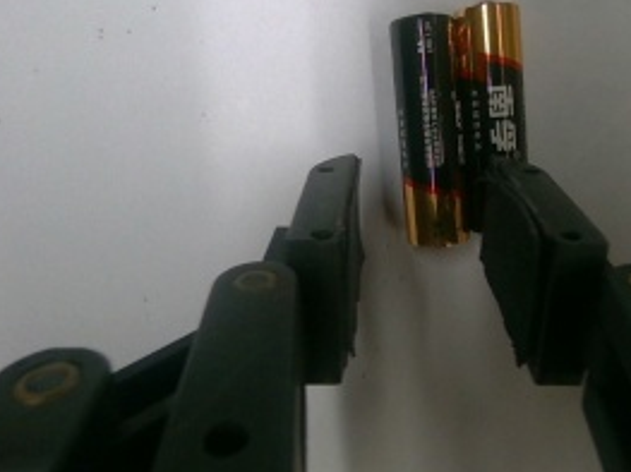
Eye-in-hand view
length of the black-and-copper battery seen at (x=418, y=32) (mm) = 49
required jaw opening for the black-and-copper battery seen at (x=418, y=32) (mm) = 12
